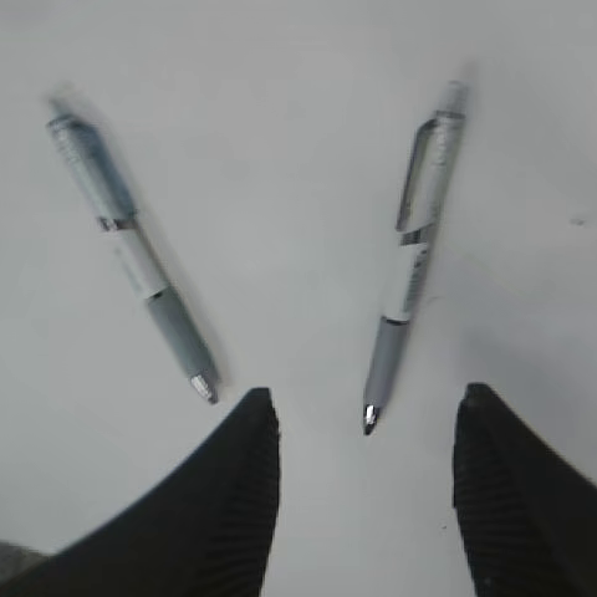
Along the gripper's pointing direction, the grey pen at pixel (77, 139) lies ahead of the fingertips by 16.3 cm.
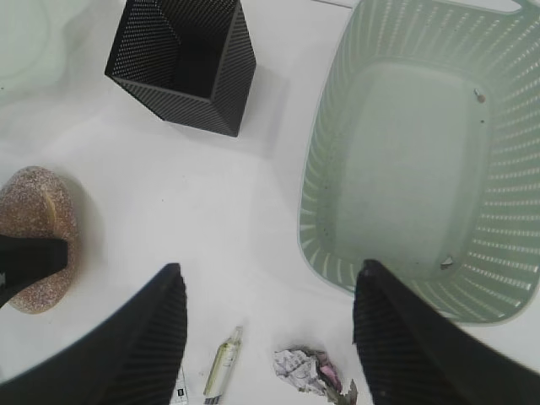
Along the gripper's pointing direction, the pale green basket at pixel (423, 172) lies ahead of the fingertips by 21.7 cm.
